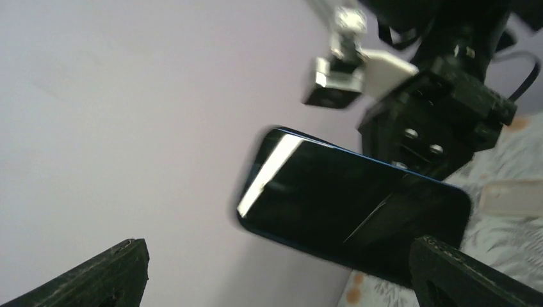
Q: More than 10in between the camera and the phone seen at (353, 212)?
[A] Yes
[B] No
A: [B] No
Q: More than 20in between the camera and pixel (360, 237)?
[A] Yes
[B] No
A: [B] No
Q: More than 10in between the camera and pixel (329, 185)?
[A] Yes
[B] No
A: [B] No
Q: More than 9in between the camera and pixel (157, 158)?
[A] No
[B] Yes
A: [B] Yes
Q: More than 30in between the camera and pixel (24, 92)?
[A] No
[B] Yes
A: [A] No
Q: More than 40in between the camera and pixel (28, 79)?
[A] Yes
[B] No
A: [B] No
